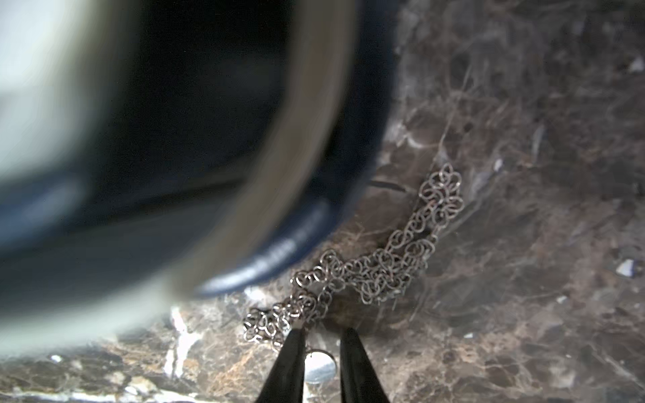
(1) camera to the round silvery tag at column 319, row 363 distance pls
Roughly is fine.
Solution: 11 cm
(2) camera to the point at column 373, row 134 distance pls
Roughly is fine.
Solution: 8 cm
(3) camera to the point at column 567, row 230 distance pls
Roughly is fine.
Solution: 8 cm
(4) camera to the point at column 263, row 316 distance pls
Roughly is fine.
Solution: 10 cm
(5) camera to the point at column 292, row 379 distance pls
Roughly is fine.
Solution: 6 cm
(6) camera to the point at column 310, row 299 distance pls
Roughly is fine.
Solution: 10 cm
